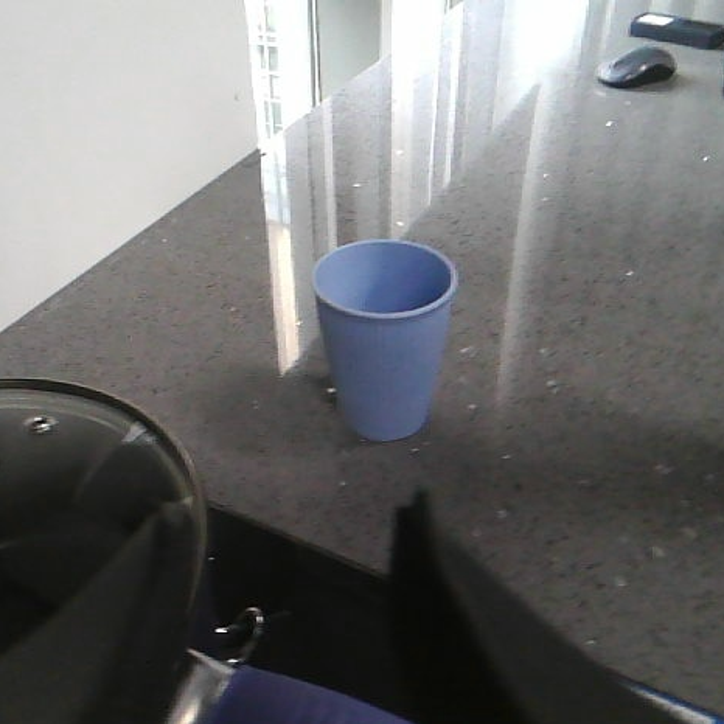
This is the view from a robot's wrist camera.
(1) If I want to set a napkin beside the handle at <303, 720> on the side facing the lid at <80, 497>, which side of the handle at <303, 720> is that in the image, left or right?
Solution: left
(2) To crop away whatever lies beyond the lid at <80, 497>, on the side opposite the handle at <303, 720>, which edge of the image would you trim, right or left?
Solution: left
